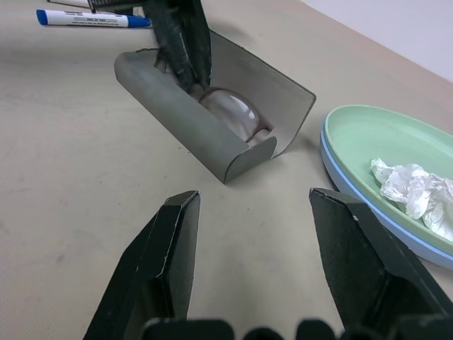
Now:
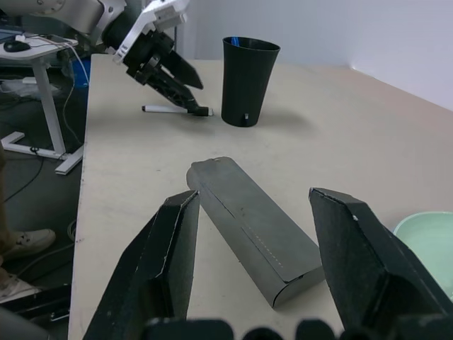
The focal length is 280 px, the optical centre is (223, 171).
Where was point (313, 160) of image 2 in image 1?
hidden
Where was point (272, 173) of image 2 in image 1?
hidden
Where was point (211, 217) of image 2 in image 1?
[151, 105]
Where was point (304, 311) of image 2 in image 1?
[255, 184]
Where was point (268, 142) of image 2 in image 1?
hidden
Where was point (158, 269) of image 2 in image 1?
on the gripper
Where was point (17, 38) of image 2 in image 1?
out of view
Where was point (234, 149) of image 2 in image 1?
hidden
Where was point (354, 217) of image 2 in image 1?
on the gripper
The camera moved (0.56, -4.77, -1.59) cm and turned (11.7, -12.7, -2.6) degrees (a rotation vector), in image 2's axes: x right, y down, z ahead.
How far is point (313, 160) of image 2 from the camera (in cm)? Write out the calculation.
Match in image 1: hidden, so can't triangulate
Depth by eye: about 36.5 cm
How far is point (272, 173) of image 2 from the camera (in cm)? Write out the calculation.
Match in image 1: hidden, so can't triangulate
Depth by eye: about 32.9 cm
